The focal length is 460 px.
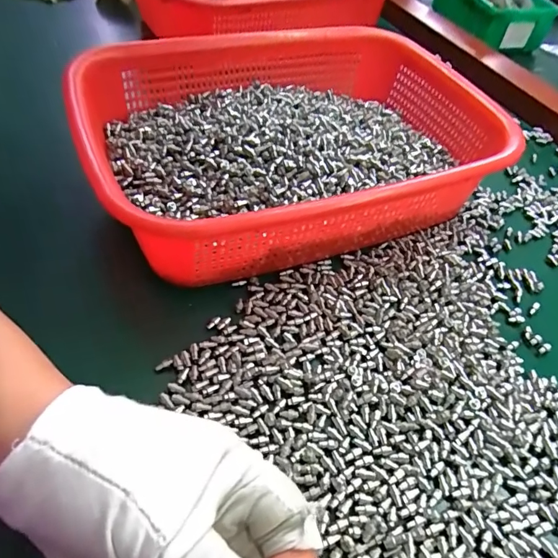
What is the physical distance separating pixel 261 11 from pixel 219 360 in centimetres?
34.7

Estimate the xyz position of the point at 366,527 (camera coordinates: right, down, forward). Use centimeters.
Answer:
(4.0, 11.3, 20.9)

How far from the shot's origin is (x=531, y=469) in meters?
0.23

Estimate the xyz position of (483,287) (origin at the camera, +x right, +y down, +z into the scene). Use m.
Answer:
(0.140, 0.006, 0.312)

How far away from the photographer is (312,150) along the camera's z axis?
0.33 m

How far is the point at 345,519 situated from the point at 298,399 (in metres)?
0.06

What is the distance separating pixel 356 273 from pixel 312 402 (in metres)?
0.10

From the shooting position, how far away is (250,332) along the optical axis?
272 mm

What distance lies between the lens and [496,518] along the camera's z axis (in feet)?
0.71

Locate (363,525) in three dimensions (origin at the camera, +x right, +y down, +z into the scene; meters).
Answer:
(0.039, 0.113, 0.210)

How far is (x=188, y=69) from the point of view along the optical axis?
36.1cm

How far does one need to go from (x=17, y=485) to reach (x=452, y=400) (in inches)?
8.18

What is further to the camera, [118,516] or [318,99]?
[318,99]

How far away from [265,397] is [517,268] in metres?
0.21

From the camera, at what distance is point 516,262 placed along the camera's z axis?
1.110ft

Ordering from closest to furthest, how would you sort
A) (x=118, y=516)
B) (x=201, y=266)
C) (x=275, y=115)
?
(x=118, y=516)
(x=201, y=266)
(x=275, y=115)

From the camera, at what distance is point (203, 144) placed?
319mm

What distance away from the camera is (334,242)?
0.30 metres

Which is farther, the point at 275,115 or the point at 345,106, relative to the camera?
the point at 345,106

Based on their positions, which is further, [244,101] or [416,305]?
[244,101]

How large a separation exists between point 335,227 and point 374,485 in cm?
14.6

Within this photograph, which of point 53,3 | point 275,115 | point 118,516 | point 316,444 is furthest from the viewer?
point 53,3

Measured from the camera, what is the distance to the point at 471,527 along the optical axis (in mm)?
213
